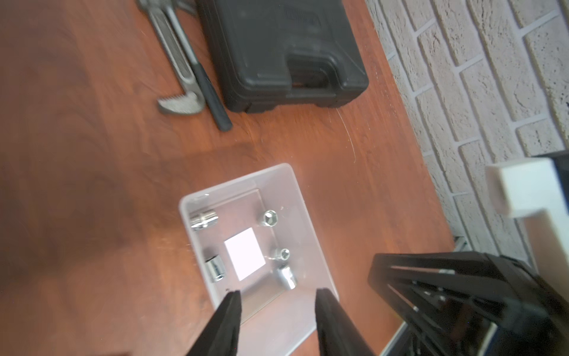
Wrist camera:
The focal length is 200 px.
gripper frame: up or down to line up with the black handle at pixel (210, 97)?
Up.
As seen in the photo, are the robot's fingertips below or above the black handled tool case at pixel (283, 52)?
Below.
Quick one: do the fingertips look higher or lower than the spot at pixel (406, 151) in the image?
Lower.
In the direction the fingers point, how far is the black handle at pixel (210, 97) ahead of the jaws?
0.199 m.
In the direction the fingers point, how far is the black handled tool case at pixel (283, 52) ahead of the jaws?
0.224 m.
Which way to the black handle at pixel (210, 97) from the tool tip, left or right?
Left.
